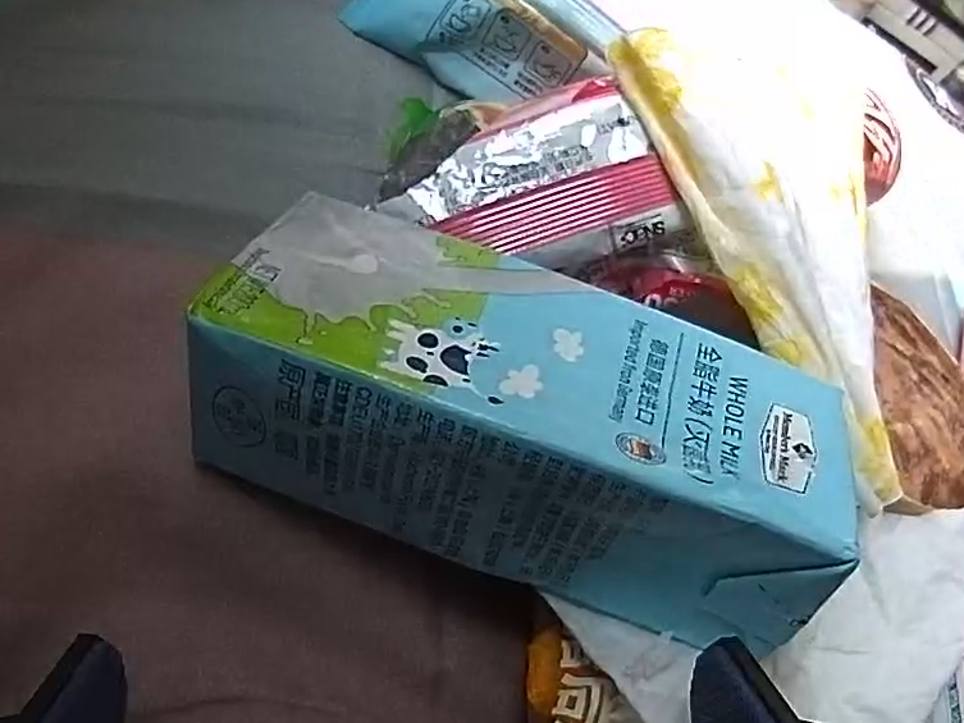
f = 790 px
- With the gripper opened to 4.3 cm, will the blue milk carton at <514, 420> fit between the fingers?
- no
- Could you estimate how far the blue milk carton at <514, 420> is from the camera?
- around 12.5 cm
